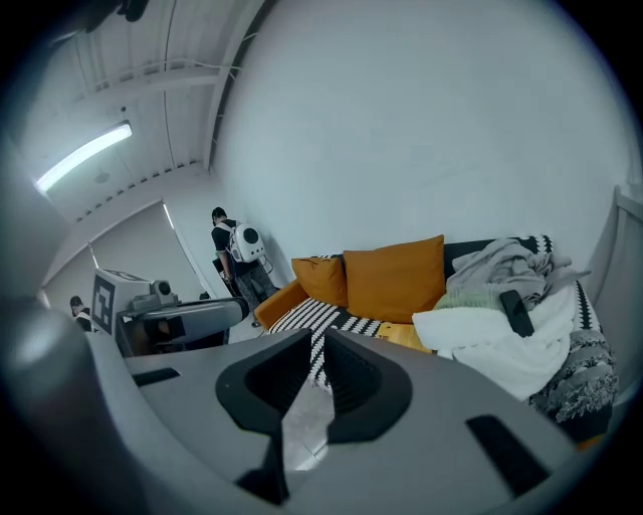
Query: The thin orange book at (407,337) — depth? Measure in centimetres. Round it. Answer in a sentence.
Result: The thin orange book at (407,337) is at a depth of 52 cm.
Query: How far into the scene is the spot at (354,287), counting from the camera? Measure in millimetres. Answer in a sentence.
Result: The spot at (354,287) has a depth from the camera of 798 mm.
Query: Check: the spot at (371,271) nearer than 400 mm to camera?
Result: No
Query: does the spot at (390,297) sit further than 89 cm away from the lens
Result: No
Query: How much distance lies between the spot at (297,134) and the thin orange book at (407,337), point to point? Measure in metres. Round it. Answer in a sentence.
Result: The estimated distance from the thin orange book at (407,337) to the spot at (297,134) is 1.29 m.
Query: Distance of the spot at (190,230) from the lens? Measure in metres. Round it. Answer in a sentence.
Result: The spot at (190,230) lies at roughly 2.09 m from the camera.
